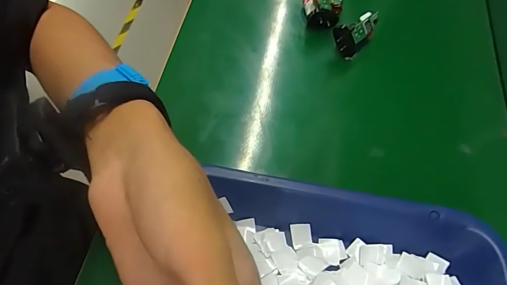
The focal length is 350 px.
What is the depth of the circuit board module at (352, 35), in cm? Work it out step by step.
Opposite edges: (332, 35), (378, 13)
Actual size ≈ 5.3 cm
Size in the image = √((378 − 332)² + (35 − 13)²) = 51 px
Depth = focal length × actual size ÷ size in the image = 350 × 5.3 ÷ 51 = 36.4 cm
